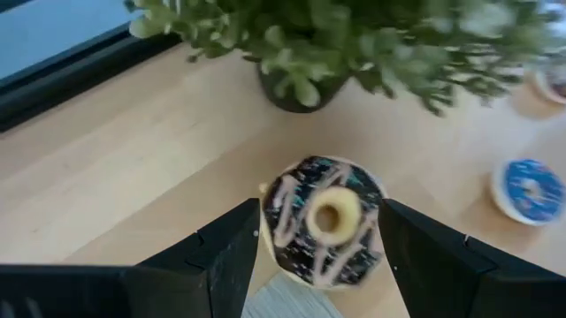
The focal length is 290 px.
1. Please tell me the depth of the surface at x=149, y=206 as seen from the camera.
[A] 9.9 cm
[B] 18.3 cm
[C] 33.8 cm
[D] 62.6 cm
B
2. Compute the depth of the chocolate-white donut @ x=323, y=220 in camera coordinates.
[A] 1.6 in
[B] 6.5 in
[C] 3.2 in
B
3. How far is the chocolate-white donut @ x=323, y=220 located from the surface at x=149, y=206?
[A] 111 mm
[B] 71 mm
A
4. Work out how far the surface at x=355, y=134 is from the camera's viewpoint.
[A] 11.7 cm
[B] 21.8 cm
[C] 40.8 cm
B
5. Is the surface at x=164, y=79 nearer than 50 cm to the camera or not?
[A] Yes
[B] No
A
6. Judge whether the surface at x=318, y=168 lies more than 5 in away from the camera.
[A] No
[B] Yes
B
